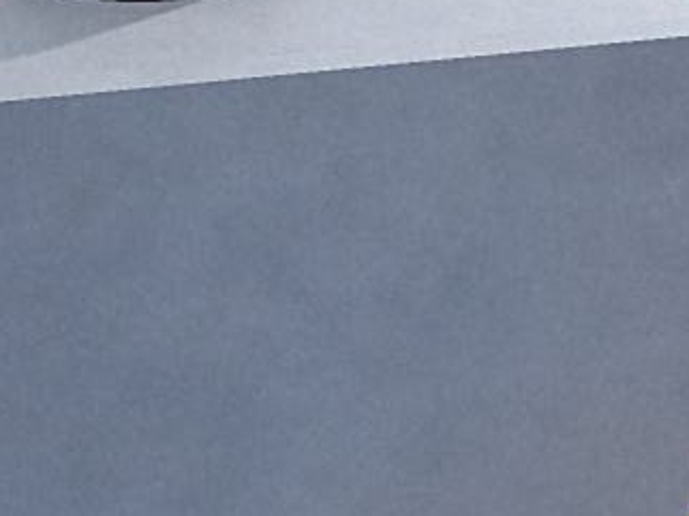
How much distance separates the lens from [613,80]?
0.280 meters

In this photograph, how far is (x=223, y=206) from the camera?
0.888 feet

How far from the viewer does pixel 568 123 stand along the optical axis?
11.12 inches

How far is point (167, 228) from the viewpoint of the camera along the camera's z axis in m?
0.270

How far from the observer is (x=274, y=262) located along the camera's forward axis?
0.281 meters
